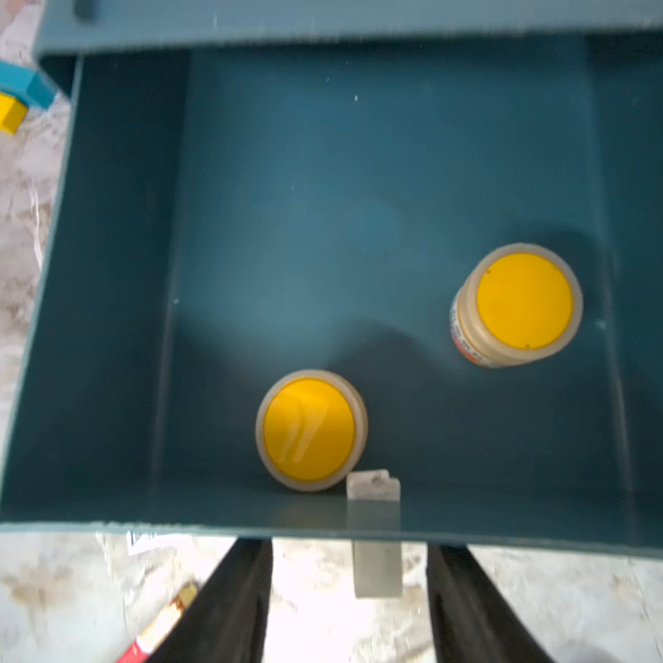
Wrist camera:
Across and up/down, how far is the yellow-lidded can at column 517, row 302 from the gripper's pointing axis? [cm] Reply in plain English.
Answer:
Go 5 centimeters to the right and 4 centimeters up.
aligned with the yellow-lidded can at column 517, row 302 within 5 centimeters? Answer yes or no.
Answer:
No.
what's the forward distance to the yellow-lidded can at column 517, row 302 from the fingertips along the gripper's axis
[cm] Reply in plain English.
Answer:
Estimated 4 centimeters.
